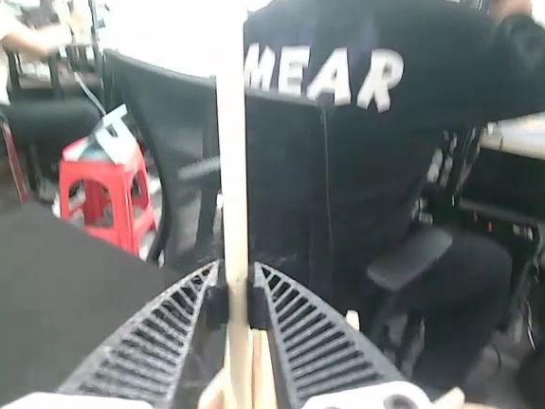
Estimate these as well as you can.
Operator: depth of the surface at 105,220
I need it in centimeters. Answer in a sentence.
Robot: It's 185.0 centimeters away.
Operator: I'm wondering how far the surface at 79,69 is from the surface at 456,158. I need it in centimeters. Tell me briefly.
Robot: Around 175.2 centimeters.
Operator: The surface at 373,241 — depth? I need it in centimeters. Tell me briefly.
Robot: 65.3 centimeters, roughly.
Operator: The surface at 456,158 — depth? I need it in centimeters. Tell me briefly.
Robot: Approximately 108.5 centimeters.
